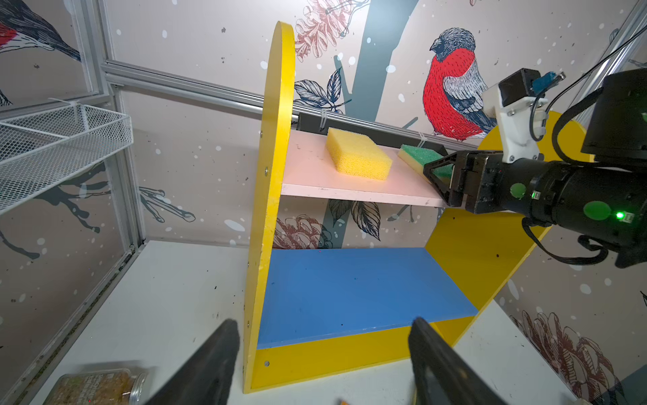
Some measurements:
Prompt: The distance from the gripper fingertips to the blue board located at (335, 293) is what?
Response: 40 cm

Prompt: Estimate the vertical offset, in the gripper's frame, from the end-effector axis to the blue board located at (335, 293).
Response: 29 cm down

